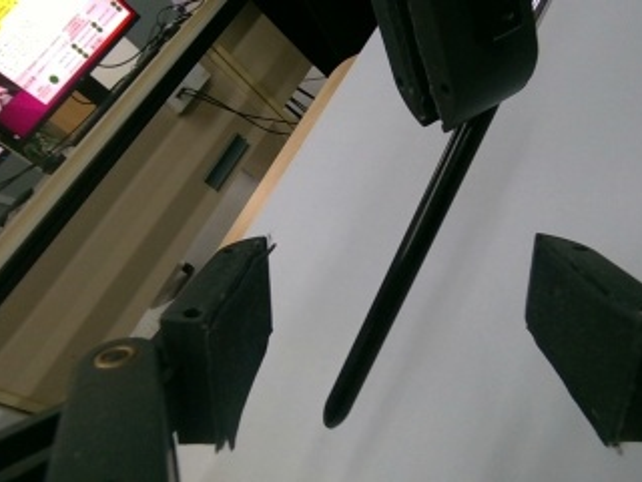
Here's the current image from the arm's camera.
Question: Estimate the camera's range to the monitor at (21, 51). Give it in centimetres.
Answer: 149.2 centimetres

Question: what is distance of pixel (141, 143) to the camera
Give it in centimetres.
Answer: 138.1 centimetres

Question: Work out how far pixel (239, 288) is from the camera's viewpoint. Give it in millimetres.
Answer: 85 millimetres

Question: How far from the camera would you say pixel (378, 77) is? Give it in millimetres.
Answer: 433 millimetres

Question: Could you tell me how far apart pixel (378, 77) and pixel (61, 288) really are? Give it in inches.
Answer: 47.0 inches

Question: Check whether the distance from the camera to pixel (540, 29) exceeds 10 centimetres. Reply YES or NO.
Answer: YES

